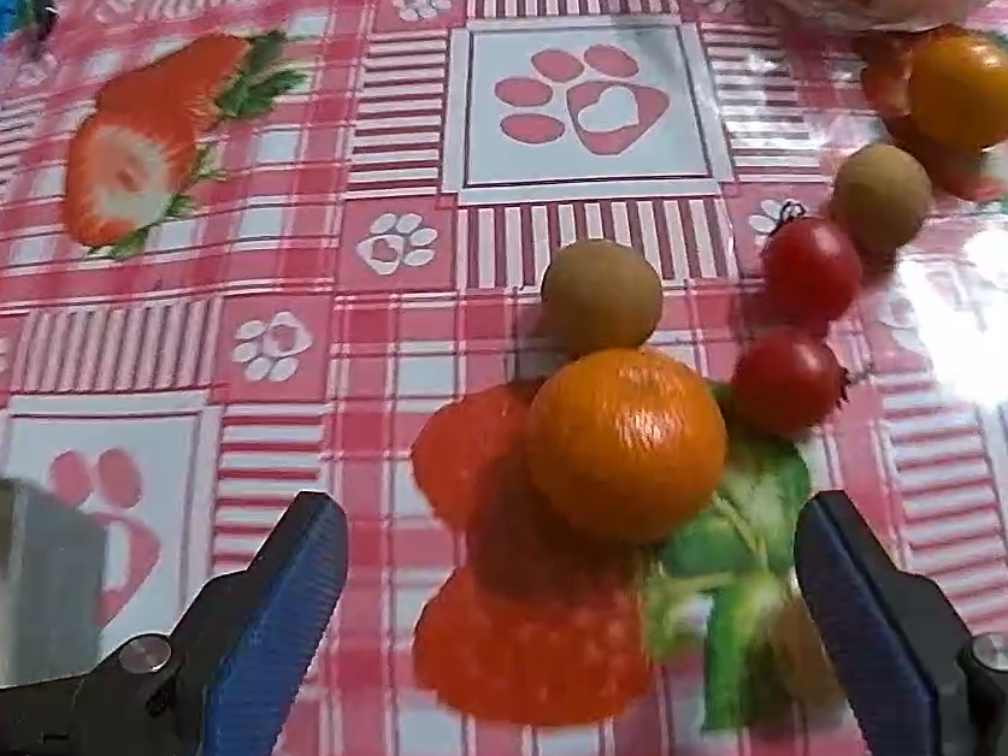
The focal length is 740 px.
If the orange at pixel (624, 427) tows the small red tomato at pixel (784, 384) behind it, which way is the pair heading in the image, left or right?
left

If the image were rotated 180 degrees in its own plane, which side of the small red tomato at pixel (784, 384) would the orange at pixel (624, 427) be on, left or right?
right

